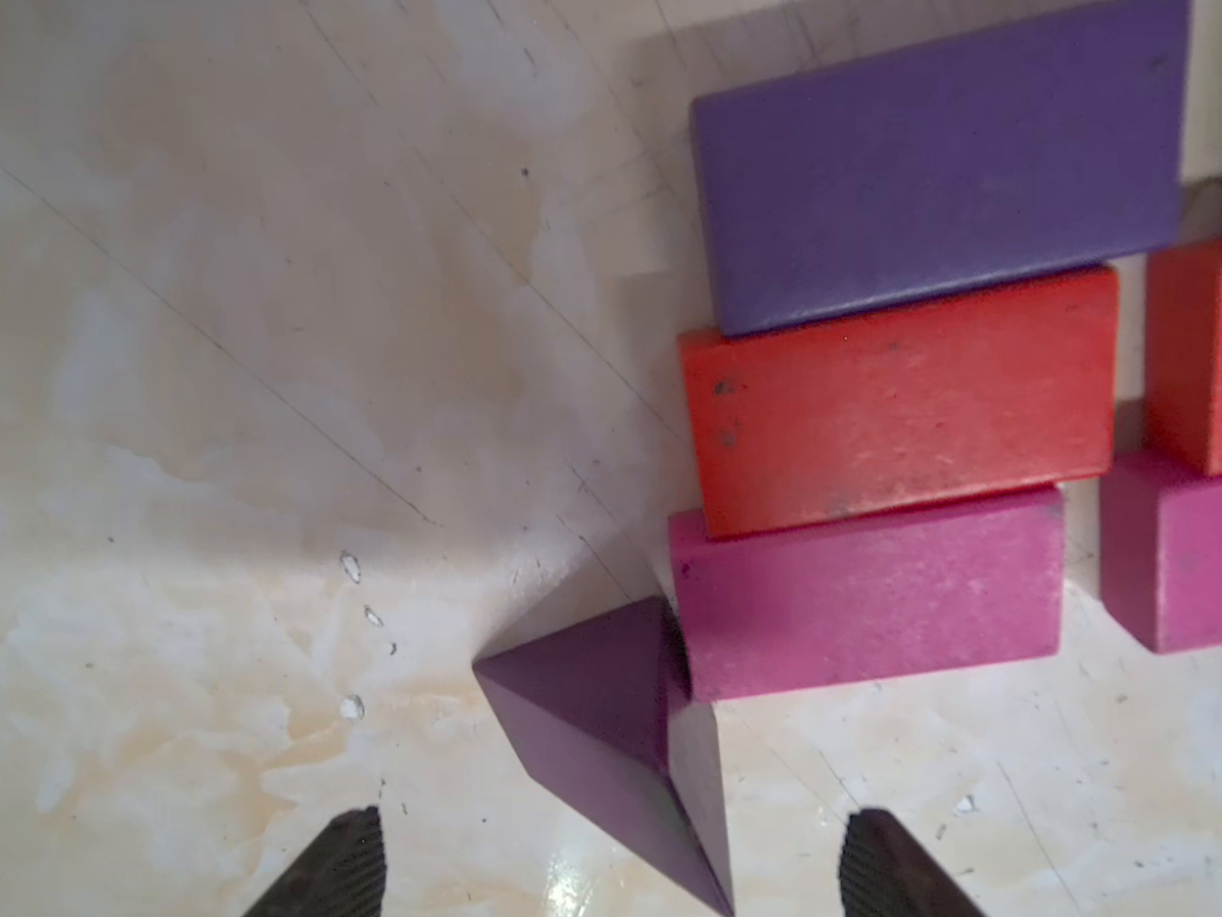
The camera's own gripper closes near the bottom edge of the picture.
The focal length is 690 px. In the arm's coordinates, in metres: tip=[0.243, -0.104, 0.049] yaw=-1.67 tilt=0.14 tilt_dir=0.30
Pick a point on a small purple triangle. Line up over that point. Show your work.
Small purple triangle: at (605, 724)
Spot straight below the gripper: (603, 789)
Offset right in the picture ≈ 0.000 m
Offset up in the picture ≈ 0.010 m
Picture right, in the arm's axes = (cos(yaw), sin(yaw)) = (cos(-1.67), sin(-1.67)) = (-0.099, -0.995)
Picture up, in the arm's axes = (-sin(yaw), cos(yaw)) = (0.995, -0.099)
Move = offset right · picture right + offset up · picture up = 0.000 · (-0.099, -0.995) + 0.010 · (0.995, -0.099) = (0.010, -0.001) m
New position = tip + move = (0.243, -0.104) + (0.010, -0.001) = (0.253, -0.105) m
Distance to move = √(0.010² + (-0.001)²) = 0.010 m
Lined up to begin with (within 0.02 m)? 0.010 < 0.02, so yes
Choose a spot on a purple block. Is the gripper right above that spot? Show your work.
Purple block: at (966, 162)
Spot straight below the gripper: (603, 789)
Offset right in the picture ≈ 0.047 m
Offset up in the picture ≈ 0.085 m
Picture right, in the arm's axes = (cos(yaw), sin(yaw)) = (cos(-1.67), sin(-1.67)) = (-0.099, -0.995)
Picture up, in the arm's axes = (-sin(yaw), cos(yaw)) = (0.995, -0.099)
Move = offset right · picture right + offset up · picture up = 0.047 · (-0.099, -0.995) + 0.085 · (0.995, -0.099) = (0.080, -0.055) m
New position = tip + move = (0.243, -0.104) + (0.080, -0.055) = (0.323, -0.159) m
Distance to move = √(0.080² + (-0.055)²) = 0.097 m
Lined up (within 0.02 m)? 0.097 ≥ 0.02, so no
